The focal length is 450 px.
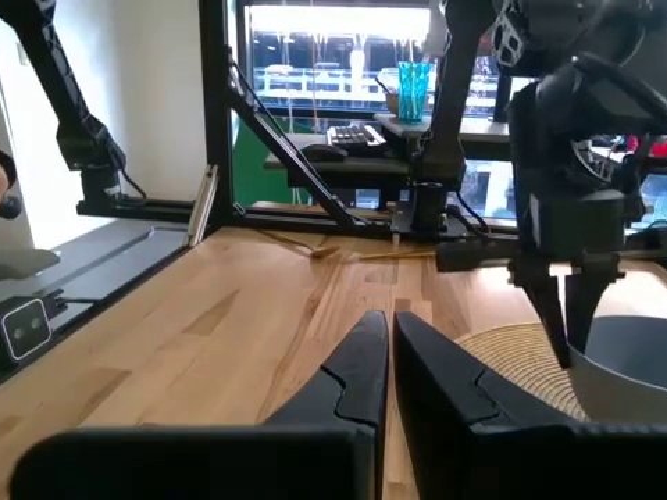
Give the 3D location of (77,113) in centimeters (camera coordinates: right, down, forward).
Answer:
(-39.4, -21.1, 70.7)

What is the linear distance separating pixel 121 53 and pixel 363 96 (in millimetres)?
1685

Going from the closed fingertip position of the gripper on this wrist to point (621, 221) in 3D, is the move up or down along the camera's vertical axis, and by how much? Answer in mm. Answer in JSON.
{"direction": "up", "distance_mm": 37}

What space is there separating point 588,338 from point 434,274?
30.9cm

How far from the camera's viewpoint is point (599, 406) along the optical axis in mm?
288

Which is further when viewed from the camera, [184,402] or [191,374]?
[191,374]

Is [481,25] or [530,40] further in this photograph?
[481,25]

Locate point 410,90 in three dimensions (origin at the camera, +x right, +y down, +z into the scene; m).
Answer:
(0.211, -0.434, 1.231)

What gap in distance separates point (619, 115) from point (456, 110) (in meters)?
0.405

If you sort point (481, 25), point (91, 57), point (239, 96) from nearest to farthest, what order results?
1. point (481, 25)
2. point (239, 96)
3. point (91, 57)

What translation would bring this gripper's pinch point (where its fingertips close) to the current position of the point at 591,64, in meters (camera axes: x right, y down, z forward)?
(0.133, -0.125, 0.143)

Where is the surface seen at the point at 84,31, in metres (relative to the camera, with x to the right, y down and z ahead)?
(-1.500, -1.317, 2.763)

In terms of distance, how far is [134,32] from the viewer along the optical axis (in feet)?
10.015

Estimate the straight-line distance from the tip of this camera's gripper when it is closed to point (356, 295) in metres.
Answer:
0.445

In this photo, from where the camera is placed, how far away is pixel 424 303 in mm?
538

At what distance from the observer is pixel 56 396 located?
1.183ft

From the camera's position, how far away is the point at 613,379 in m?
0.273

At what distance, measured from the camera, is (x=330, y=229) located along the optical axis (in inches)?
30.31

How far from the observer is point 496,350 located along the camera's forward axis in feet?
1.434

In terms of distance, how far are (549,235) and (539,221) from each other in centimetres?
1.1

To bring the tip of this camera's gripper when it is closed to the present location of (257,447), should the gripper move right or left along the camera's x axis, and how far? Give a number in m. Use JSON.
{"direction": "left", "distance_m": 0.020}

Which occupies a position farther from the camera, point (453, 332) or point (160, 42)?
point (160, 42)

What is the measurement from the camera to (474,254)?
336 millimetres

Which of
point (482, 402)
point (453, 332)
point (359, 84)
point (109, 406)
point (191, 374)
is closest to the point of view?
point (482, 402)

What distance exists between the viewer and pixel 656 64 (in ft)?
0.825

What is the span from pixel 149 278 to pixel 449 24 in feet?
1.619

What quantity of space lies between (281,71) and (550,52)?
3329 millimetres
